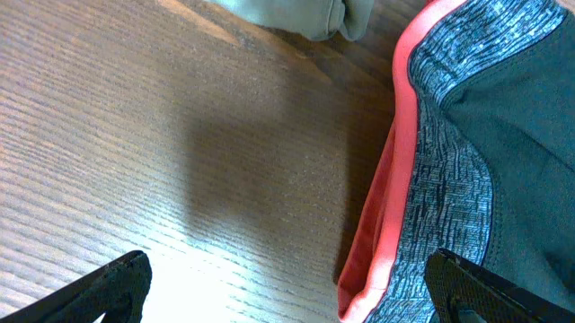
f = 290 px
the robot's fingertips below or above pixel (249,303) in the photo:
Above.
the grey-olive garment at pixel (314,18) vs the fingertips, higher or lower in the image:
Higher.
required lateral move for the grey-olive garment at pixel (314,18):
Right.
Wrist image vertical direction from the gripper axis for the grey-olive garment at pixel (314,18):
Up.
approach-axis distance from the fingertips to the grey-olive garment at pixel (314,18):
0.099 m.
